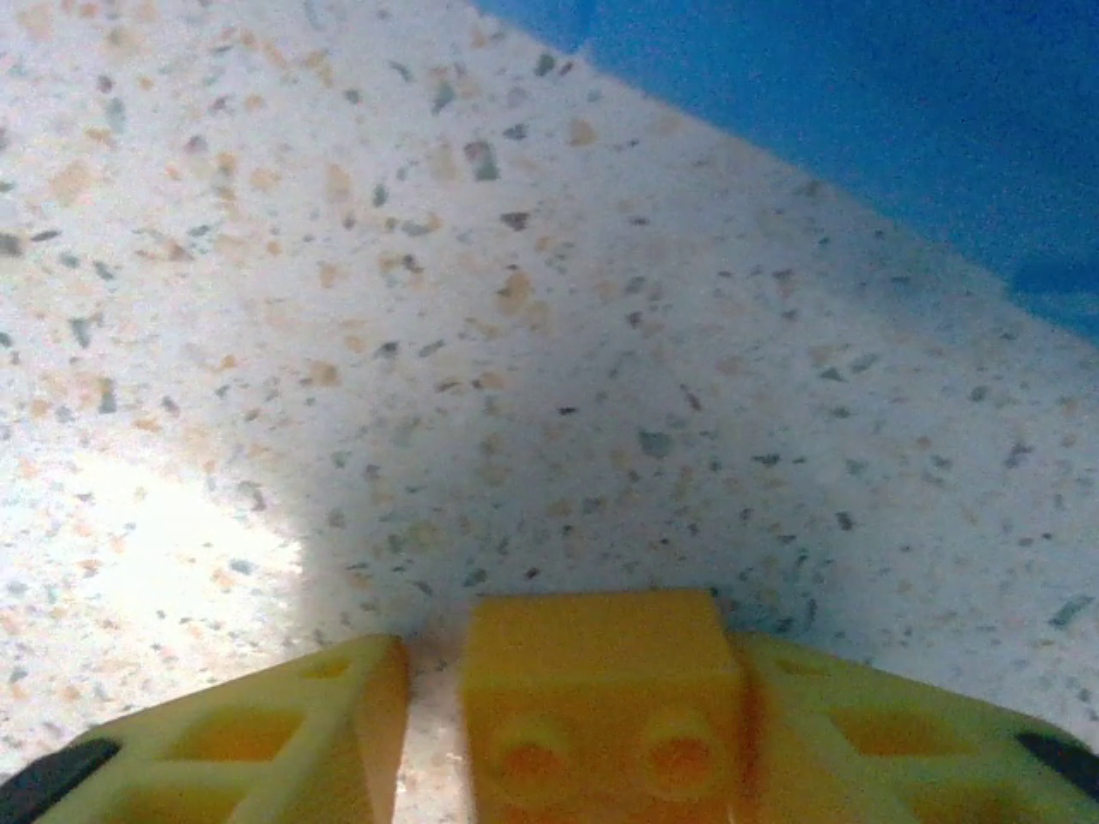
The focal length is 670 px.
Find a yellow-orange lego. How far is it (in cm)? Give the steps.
Pixel: (601, 699)
Edge pixels: (464, 707), (739, 707)
Apparent span = 739 − 464 = 275 px
Real span ≈ 3.0 cm
Depth = focal length × real span ÷ apparent span = 670 × 3.0 ÷ 275 = 7.3 cm
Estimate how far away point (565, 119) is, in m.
0.076
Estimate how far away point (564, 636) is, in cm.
8.1
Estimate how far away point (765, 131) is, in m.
0.077
